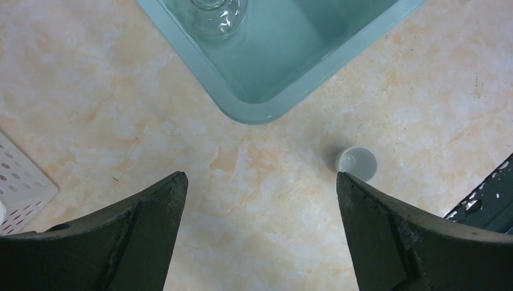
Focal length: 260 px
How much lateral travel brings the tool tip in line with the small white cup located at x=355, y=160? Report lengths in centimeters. 11.0 to the right
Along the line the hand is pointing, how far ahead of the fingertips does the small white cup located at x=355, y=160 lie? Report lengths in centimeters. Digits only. 10.2
